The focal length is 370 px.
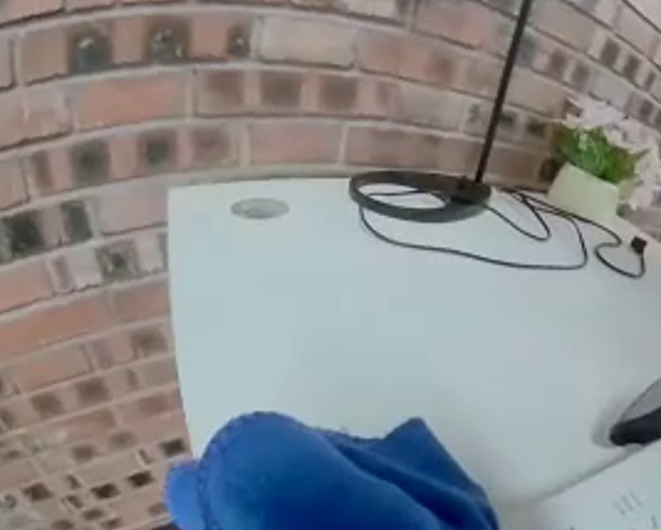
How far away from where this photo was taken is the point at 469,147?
1.866 ft

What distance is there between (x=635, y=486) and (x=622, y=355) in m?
0.18

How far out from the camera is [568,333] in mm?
266

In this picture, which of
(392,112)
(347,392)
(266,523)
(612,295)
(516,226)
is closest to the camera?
(266,523)

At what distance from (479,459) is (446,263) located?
8.47 inches

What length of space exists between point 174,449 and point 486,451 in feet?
2.13

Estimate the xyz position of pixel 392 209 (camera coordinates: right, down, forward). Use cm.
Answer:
(6.6, -6.3, 42.8)

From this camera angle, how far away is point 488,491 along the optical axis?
14.2 centimetres

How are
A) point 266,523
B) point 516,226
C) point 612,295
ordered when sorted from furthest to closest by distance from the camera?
point 516,226, point 612,295, point 266,523

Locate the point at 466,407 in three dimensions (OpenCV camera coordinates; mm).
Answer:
(76, 80, 192)

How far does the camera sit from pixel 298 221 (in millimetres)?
396

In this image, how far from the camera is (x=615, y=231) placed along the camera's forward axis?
0.55 metres

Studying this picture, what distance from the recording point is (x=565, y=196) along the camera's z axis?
23.17 inches

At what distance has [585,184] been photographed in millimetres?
554

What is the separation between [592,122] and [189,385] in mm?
645

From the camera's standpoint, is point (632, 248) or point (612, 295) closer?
point (612, 295)

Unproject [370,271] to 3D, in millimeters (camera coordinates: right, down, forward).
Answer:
(32, 4, 320)

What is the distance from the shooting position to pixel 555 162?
63.1 centimetres

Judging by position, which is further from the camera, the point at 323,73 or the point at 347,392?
the point at 323,73

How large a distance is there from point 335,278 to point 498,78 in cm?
42.8

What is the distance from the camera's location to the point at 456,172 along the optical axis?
584 mm

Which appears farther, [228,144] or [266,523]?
[228,144]

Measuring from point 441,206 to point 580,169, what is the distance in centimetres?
30.9
